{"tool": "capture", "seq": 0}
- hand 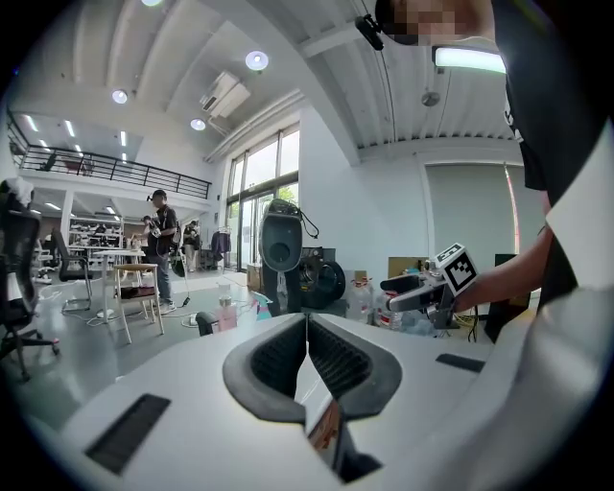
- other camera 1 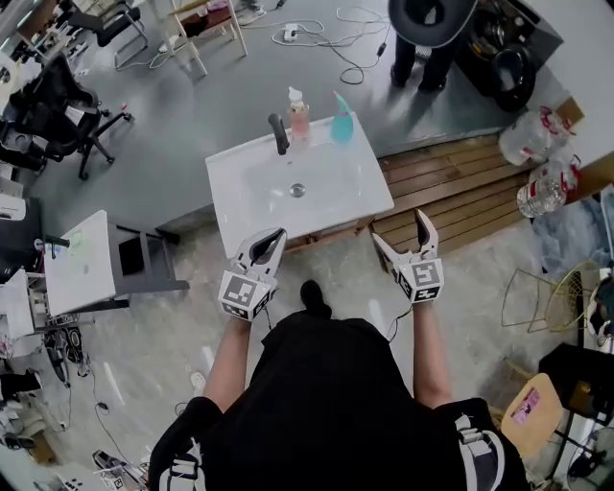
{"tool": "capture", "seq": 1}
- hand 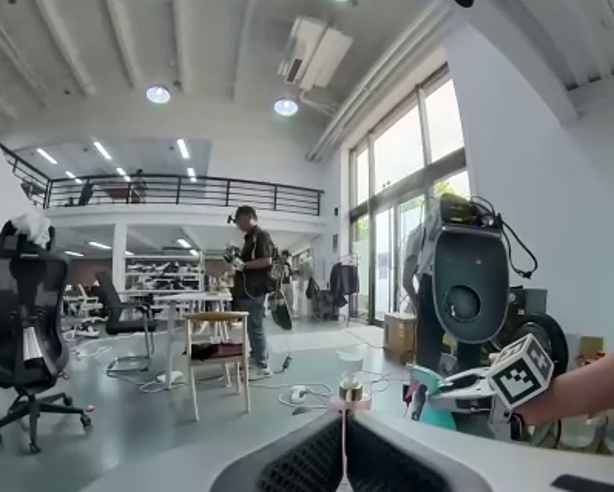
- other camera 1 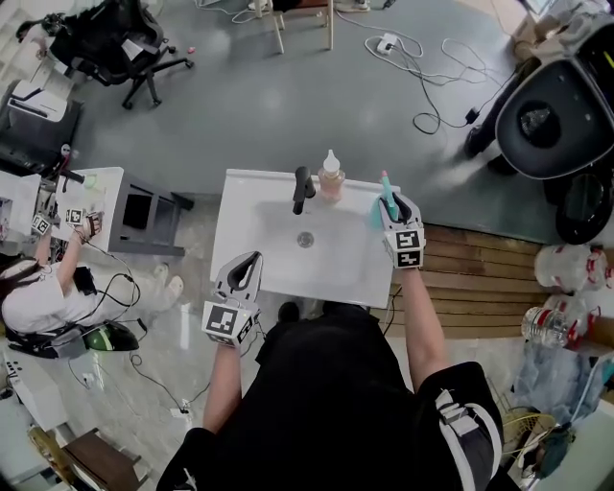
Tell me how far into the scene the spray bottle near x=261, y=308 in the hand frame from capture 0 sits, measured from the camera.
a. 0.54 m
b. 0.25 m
a
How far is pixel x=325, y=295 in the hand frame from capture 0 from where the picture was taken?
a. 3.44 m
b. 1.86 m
b
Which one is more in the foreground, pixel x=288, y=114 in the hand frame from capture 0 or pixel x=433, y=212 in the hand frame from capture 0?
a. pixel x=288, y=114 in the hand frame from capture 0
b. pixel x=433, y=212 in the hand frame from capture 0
b
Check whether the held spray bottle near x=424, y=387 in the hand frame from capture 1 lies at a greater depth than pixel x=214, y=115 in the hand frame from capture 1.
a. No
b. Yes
a
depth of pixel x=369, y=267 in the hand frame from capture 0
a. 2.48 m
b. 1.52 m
a
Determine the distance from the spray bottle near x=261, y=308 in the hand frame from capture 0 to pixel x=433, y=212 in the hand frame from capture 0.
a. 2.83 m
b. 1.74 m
a
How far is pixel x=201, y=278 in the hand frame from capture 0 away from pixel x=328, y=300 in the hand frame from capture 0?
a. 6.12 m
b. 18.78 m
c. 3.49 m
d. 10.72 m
c
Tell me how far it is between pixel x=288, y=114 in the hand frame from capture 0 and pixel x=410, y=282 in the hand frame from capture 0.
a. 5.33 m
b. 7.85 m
a
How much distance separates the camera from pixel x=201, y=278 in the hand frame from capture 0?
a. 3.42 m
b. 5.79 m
a
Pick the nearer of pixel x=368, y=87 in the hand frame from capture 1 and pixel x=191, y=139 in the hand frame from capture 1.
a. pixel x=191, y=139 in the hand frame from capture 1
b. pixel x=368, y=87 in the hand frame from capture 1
b
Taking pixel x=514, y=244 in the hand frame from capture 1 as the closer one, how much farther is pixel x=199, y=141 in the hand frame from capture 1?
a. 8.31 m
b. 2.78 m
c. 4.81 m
c
